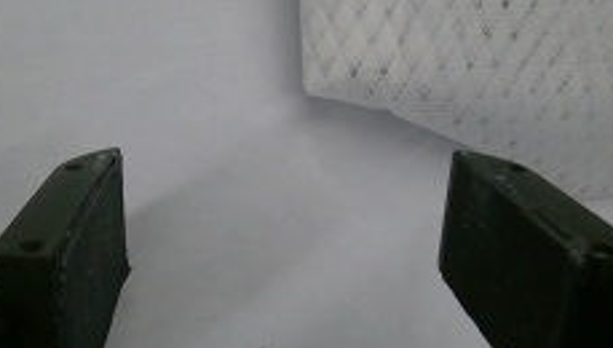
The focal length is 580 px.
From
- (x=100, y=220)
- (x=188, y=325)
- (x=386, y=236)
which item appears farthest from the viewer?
(x=386, y=236)

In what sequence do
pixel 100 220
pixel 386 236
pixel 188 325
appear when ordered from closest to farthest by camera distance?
pixel 100 220 → pixel 188 325 → pixel 386 236

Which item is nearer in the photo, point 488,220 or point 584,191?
point 488,220

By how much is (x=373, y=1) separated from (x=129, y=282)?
8.5 centimetres

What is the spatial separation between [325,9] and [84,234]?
8.9 cm

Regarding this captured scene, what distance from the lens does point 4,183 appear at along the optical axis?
11.5 cm

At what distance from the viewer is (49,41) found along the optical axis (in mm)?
130

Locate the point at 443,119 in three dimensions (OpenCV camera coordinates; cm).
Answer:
(3.2, -1.3, 14.7)

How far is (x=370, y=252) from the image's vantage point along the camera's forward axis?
0.143 meters

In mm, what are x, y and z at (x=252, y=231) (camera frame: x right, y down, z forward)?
(-13, 13, 133)

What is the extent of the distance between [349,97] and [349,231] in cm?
3.3

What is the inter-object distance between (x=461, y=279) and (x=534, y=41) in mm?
73

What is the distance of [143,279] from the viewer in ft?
0.393

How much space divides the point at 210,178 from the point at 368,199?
0.133ft

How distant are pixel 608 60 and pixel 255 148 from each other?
87 mm

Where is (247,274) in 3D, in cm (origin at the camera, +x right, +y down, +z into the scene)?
(-1.3, 2.3, 12.9)

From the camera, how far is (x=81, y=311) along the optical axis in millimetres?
74

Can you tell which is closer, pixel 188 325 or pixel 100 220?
pixel 100 220

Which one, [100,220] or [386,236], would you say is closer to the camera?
[100,220]

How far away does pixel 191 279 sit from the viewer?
124 millimetres

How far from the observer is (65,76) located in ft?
0.421

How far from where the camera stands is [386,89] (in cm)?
14.3

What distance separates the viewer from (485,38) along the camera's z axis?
0.143 meters
